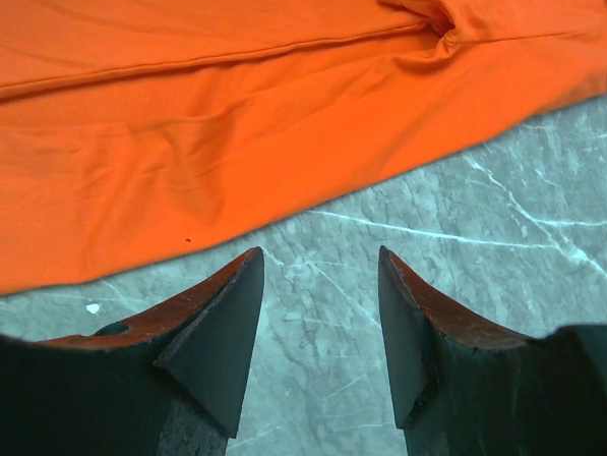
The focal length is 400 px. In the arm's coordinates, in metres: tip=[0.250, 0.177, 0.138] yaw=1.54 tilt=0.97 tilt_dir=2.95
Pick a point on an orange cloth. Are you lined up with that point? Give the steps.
Orange cloth: pixel (186, 107)
Where the gripper would land, going straight down: (285, 251)
Offset right in the image ≈ -0.067 m
Offset up in the image ≈ 0.096 m
Image right, in the arm's axes = (cos(yaw), sin(yaw)) = (cos(1.54), sin(1.54)) = (0.031, 1.000)
Image up, in the arm's axes = (-sin(yaw), cos(yaw)) = (-1.000, 0.031)
Move = offset right × image right + offset up × image up = -0.067 × (0.031, 1.000) + 0.096 × (-1.000, 0.031) = (-0.098, -0.064) m
Target = tip + move = (0.250, 0.177) + (-0.098, -0.064) = (0.152, 0.113) m
Length of the move = √((-0.098)² + (-0.064)²) = 0.117 m
Lined up (within 0.02 m)? 0.117 ≥ 0.02, so no
